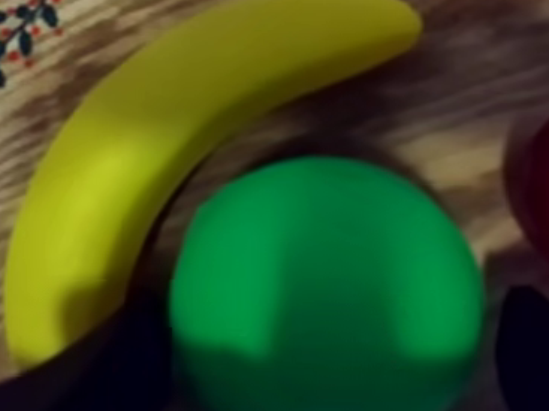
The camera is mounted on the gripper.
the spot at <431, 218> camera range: 11 cm
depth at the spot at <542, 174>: 12 cm
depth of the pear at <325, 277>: 10 cm
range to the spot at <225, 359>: 11 cm
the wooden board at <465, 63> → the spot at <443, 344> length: 8 cm
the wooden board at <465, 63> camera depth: 14 cm
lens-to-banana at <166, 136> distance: 12 cm
